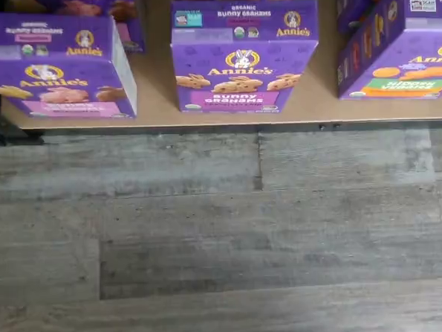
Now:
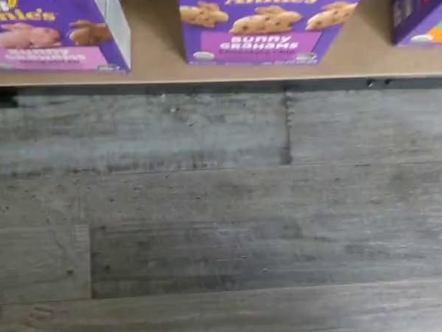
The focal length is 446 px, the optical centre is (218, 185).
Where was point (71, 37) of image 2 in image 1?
[97, 96]
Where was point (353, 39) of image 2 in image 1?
[307, 94]
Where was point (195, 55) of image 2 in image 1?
[186, 106]
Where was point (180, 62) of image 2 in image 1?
[175, 111]
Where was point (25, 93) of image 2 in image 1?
[51, 134]
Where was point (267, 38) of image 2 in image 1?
[239, 95]
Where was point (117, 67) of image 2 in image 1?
[127, 115]
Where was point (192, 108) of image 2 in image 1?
[183, 145]
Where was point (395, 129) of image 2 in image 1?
[344, 162]
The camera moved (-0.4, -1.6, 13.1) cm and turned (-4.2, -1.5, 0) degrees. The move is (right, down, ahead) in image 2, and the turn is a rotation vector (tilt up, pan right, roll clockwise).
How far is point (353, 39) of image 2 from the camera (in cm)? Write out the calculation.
In image 1: (307, 94)
Lens distortion: small
With the camera's turn undone = (307, 94) rotated by (4.2, 1.5, 0) degrees = (321, 59)
Disparity in x = 321 - 353 = -32 px
Pixels from centre = 321 - 218 = 103 px
Depth = (focal length * move right - pixels from centre * move ahead) / disparity = (446 * (-0.4) - 103 * 13.1) / (-32) = (-178.4 - 1349.3) / (-32) = -1527.7 / (-32) = 47.7 cm
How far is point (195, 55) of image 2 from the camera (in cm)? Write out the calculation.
In image 1: (186, 106)
Lens distortion: small
With the camera's turn undone = (186, 106) rotated by (4.2, 1.5, 0) degrees = (197, 72)
Disparity in y = 72 - 55 = 17 px
Pixels from centre = 72 - 185 = -113 px
Depth = (focal length * move down - pixels from centre * move ahead) / disparity = (446 * (-1.6) - (-113) * 13.1) / 17 = (-713.6 - (-1480.3)) / 17 = 766.7 / 17 = 45.1 cm
